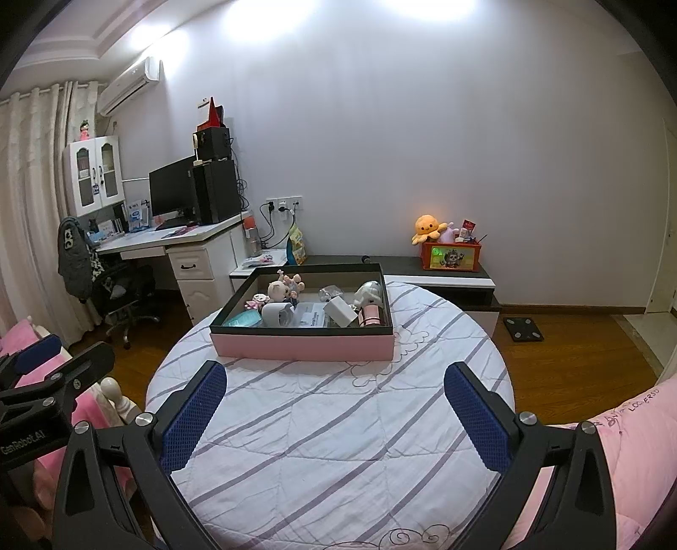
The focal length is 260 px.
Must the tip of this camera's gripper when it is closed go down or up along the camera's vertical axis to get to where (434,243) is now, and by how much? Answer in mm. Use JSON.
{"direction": "up", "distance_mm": 290}

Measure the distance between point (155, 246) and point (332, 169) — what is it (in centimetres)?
115.9

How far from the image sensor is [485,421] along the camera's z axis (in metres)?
0.07

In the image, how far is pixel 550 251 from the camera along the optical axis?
1.32 m

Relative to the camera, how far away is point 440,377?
0.32 metres

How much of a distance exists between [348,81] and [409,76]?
0.36m

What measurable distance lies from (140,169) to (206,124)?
108.7cm

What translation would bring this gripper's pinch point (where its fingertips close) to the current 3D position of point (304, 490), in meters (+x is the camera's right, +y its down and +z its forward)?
(-0.030, 0.159, 0.070)

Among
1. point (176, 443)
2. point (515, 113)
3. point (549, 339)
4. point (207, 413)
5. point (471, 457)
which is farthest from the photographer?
point (549, 339)

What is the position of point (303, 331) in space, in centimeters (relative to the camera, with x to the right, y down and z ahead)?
(-4.1, 5.7, 35.9)

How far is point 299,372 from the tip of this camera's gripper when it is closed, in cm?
24.9

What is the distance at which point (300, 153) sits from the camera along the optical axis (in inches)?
56.01

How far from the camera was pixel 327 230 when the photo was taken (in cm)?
161.4

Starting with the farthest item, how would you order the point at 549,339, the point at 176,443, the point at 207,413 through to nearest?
the point at 549,339
the point at 207,413
the point at 176,443

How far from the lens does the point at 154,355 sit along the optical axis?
1446 mm

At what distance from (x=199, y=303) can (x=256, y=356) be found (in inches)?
48.34

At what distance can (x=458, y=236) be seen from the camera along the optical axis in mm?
1371

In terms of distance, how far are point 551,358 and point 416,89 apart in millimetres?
1774

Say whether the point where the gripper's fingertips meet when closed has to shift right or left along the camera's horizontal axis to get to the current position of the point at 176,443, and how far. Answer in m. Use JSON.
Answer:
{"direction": "left", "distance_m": 0.052}

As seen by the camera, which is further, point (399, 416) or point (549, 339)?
point (549, 339)

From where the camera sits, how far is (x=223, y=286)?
4.591ft

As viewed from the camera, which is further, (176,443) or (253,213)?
(253,213)

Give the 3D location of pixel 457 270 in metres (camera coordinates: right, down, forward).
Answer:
(0.690, -0.114, 1.339)

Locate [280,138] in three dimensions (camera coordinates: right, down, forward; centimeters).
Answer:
(-32.5, -93.9, 139.6)

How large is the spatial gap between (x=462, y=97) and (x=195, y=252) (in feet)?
5.73

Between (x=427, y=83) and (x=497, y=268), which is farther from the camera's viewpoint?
(x=497, y=268)

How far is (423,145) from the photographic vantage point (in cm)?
126.3
